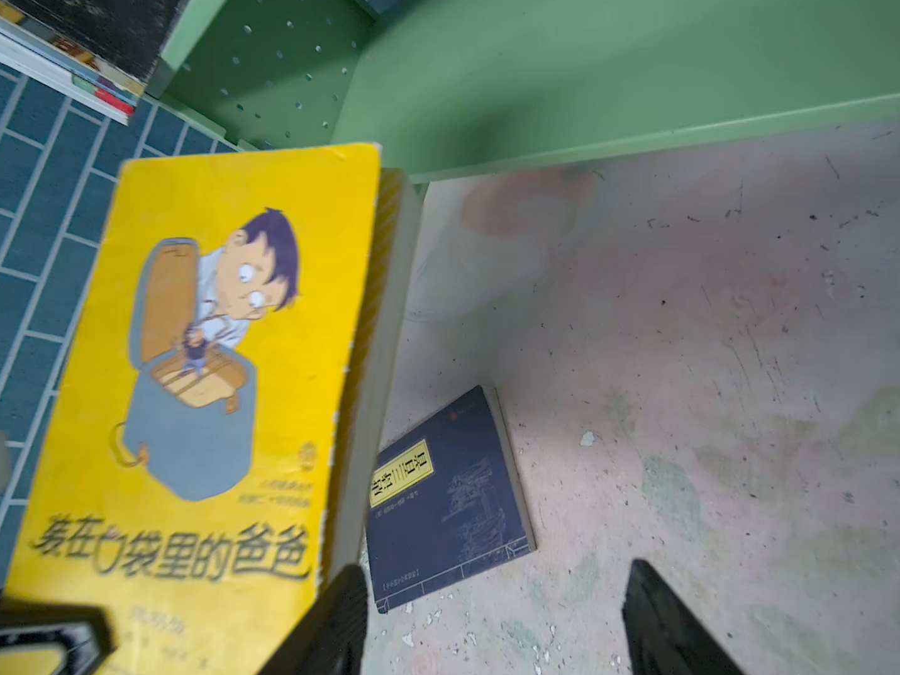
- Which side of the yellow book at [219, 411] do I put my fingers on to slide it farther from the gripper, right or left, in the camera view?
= right
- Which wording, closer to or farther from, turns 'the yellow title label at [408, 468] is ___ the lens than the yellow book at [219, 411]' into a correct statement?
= farther from
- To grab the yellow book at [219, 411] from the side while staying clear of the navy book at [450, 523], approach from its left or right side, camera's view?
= left
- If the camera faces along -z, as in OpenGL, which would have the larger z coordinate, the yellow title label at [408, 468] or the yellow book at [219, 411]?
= the yellow book
